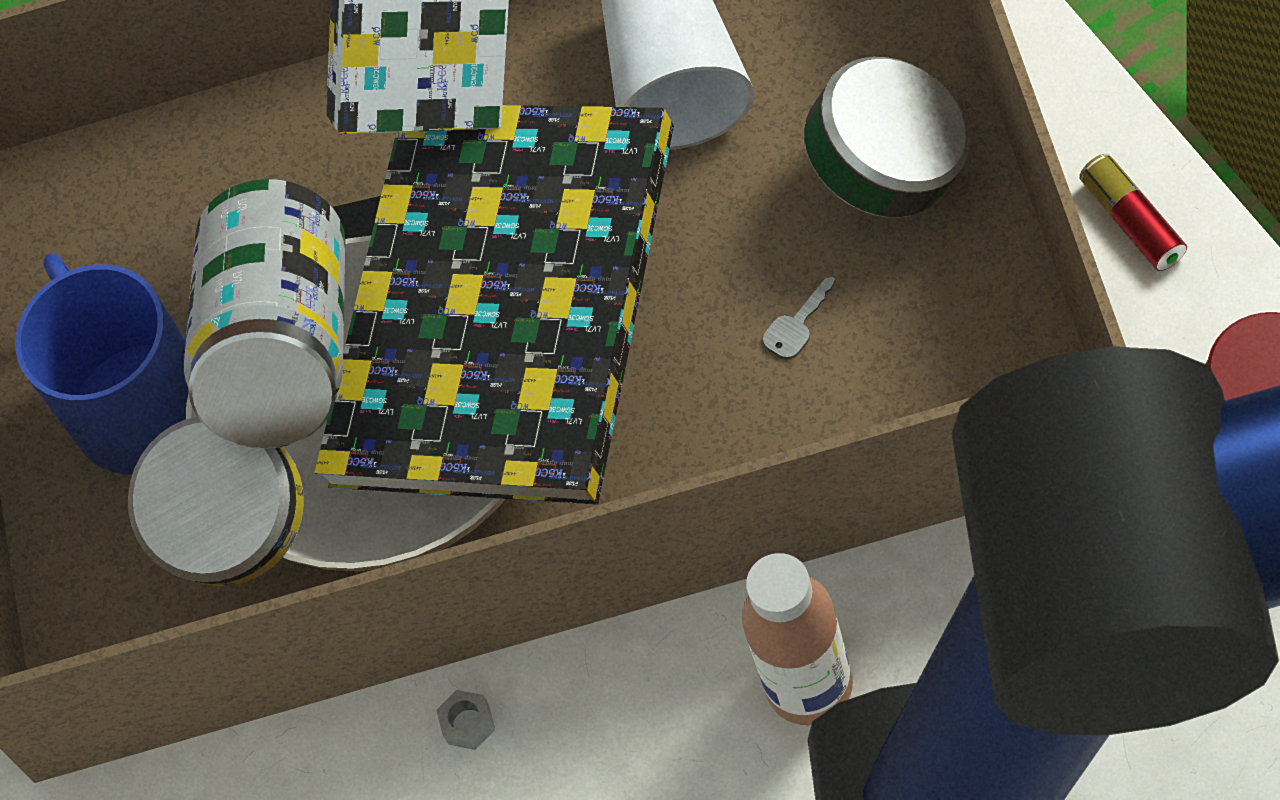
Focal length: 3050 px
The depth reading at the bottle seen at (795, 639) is 1.5 m.
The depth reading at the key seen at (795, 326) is 1.6 m.
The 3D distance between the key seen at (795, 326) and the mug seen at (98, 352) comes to 0.4 m.
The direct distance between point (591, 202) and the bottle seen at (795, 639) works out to 0.3 m.
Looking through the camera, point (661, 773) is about 1.6 m away.
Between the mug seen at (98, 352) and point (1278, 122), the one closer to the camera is the mug seen at (98, 352).
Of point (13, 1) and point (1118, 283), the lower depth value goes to point (1118, 283).
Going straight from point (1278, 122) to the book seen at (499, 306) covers 1.1 m.
